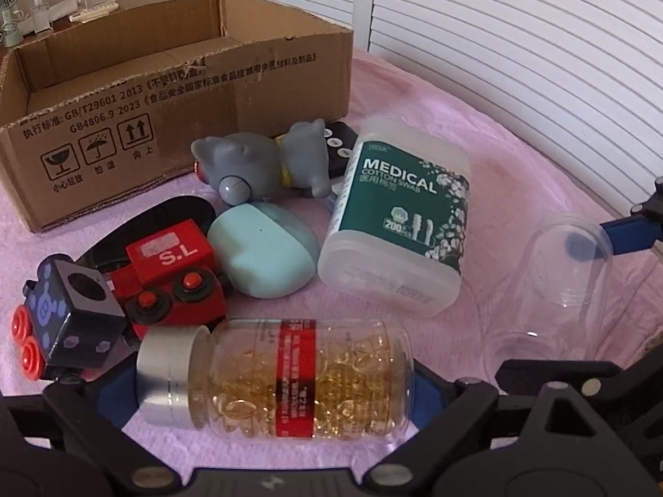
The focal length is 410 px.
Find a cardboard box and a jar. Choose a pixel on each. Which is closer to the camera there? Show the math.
Cardboard box: at (96, 112), depth ≈ 19.9 cm
Jar: at (253, 380), depth ≈ 12.3 cm
Comparison: 12.3 < 19.9
Answer: jar
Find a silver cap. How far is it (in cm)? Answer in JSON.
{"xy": [169, 348], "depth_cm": 13.1}
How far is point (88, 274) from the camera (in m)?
0.161
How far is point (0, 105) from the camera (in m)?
0.223
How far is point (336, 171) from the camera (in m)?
0.255
